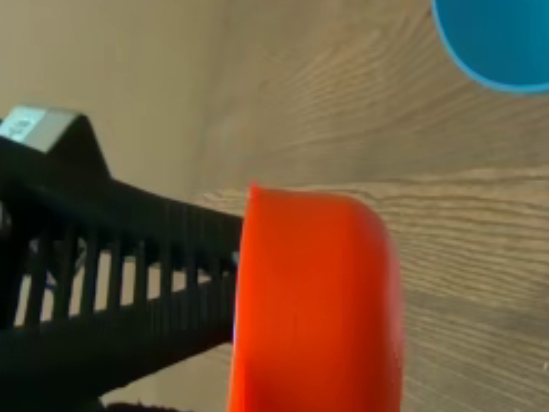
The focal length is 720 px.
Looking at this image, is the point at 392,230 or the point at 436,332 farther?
the point at 392,230

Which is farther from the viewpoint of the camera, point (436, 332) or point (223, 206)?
point (223, 206)

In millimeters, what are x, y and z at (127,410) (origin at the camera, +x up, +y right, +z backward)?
(-66, -47, -230)

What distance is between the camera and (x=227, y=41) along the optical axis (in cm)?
98.4

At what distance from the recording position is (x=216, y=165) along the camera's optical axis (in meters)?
0.906

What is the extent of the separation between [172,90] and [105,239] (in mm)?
850

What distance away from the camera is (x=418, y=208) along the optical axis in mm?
457

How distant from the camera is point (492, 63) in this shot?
257mm

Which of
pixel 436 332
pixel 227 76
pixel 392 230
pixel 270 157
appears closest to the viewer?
pixel 436 332

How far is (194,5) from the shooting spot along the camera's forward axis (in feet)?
3.224

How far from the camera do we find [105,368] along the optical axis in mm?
121

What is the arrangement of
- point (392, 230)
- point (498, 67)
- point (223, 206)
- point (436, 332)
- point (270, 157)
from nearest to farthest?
1. point (498, 67)
2. point (436, 332)
3. point (392, 230)
4. point (270, 157)
5. point (223, 206)

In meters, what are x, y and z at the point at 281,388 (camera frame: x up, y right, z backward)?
(-0.029, 0.001, -0.113)

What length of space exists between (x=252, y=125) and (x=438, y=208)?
39.8 centimetres

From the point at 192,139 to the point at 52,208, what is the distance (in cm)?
84.8

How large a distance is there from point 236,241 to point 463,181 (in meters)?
0.302

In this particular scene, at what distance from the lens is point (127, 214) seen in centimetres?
14.4

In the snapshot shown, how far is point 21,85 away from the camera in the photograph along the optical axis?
0.892m

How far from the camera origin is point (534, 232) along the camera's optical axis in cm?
35.7

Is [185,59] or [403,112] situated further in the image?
[185,59]

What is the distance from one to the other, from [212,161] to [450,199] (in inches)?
21.26

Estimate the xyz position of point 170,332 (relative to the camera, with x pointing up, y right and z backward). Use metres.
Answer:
(-0.022, -0.018, -0.125)

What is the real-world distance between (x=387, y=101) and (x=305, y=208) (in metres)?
0.409
